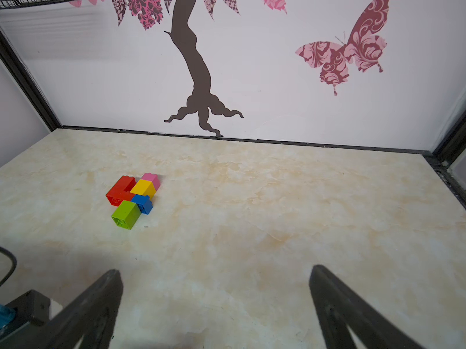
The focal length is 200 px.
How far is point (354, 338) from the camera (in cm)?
17.5
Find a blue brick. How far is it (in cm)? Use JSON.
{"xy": [142, 200], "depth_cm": 39.4}
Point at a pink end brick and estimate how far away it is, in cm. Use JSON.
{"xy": [150, 177], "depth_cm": 44.2}
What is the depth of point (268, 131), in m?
0.574
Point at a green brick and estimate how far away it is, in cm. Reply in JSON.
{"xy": [127, 213], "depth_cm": 37.3}
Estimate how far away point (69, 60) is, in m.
0.586
